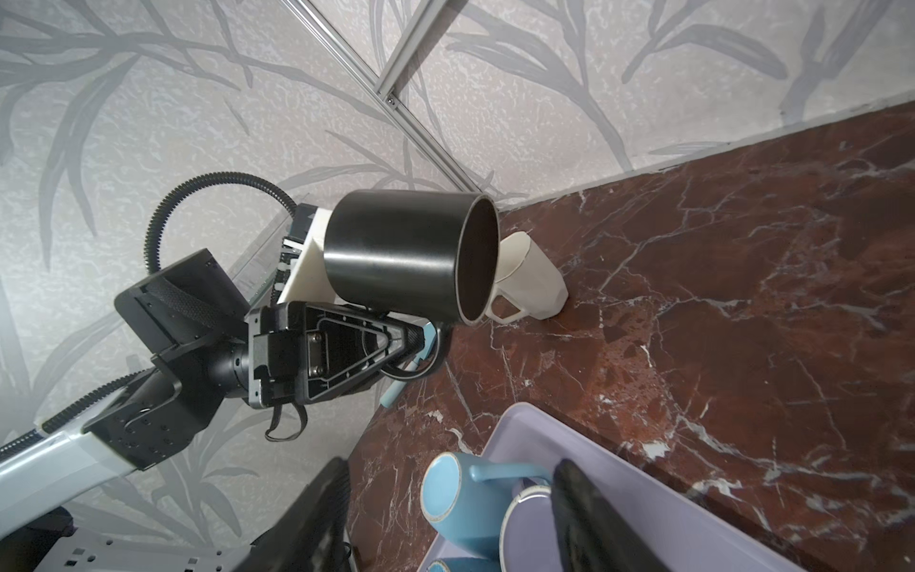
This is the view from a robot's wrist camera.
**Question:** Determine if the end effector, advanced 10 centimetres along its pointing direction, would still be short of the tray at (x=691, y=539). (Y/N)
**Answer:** N

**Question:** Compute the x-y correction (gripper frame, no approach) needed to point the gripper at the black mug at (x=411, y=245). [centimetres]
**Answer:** Left by 1.7 centimetres and up by 2.7 centimetres

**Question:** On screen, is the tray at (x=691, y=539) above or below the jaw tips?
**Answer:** Below

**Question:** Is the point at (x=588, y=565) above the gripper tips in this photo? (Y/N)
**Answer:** N

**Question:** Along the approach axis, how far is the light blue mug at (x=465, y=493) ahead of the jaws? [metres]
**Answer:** 0.121 metres

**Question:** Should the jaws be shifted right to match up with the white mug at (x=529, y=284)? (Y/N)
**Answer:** Y

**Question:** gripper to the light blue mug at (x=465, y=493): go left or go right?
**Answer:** Right

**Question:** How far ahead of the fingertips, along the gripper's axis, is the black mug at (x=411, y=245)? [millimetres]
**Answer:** 109 millimetres

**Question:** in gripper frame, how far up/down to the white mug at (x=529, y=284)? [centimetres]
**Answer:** Down by 10.3 centimetres

